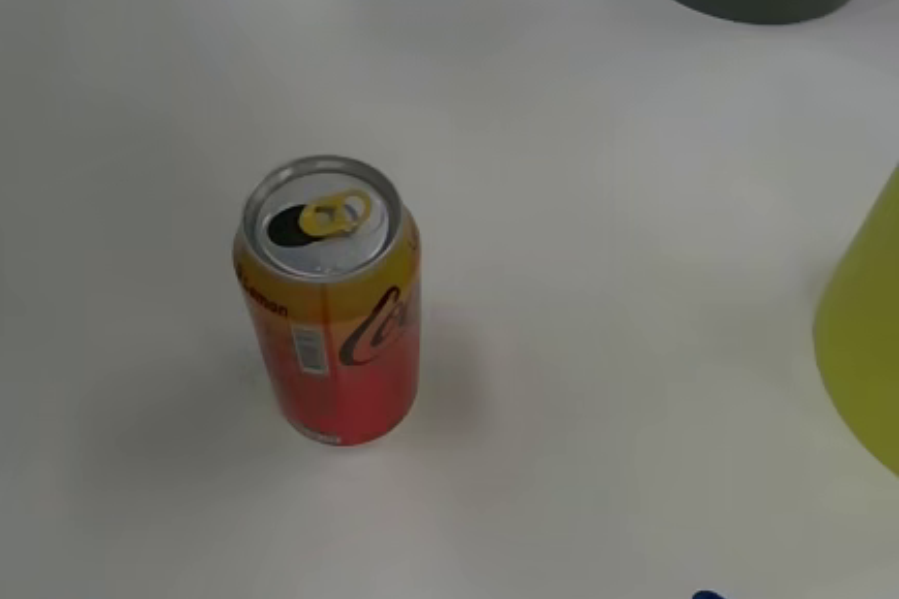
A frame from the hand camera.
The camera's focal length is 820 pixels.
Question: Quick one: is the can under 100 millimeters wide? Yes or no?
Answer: yes

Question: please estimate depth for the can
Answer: The camera is 269 millimeters from the can.

